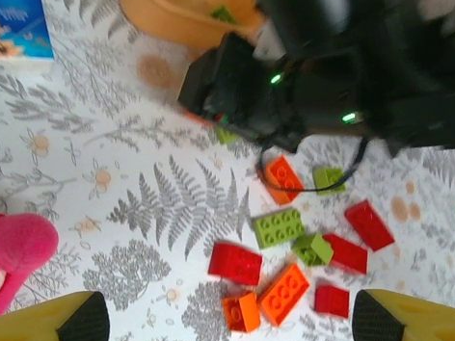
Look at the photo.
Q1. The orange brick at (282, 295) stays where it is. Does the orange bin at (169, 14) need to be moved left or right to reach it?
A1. Right

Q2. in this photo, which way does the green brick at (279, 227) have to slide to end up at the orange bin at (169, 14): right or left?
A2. Left

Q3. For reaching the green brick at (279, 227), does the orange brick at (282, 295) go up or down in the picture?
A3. Up

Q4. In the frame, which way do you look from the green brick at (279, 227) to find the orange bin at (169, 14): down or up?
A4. Up

